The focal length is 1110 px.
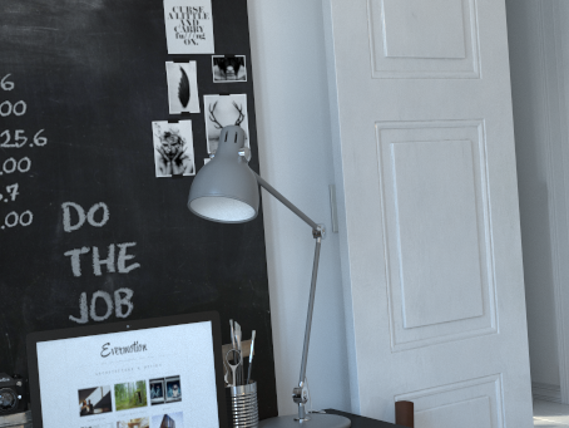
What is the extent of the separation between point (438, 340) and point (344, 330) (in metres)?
0.25

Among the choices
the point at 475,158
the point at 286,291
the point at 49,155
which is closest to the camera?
the point at 49,155

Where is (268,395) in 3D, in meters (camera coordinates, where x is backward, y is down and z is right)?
(-2.87, 0.47, -0.04)

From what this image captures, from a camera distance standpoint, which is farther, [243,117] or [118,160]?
[243,117]

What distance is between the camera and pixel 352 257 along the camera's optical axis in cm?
287

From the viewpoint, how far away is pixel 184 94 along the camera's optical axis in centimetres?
278

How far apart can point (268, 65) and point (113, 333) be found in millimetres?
969

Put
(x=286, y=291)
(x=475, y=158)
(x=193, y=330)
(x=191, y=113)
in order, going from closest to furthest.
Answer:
(x=193, y=330), (x=191, y=113), (x=286, y=291), (x=475, y=158)

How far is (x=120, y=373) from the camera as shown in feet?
7.62

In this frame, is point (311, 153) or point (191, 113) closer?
point (191, 113)

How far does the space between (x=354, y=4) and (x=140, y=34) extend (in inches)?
22.4

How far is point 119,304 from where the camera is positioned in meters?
2.67

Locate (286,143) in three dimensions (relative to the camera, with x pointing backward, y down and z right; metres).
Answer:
(-2.99, -0.19, 0.00)

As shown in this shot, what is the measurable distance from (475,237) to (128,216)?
103 centimetres

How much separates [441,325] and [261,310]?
0.53 metres

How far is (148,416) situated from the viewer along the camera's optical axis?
2.35m

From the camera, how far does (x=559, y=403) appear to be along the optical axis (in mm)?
6674

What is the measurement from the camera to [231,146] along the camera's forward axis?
2.37 meters

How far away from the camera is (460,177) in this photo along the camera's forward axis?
3.14 meters

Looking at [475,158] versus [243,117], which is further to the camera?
[475,158]

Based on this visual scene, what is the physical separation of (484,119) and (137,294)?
1.15 m

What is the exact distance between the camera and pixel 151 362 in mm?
2358

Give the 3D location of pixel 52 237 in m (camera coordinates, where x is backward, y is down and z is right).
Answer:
(-2.59, 0.06, -0.55)
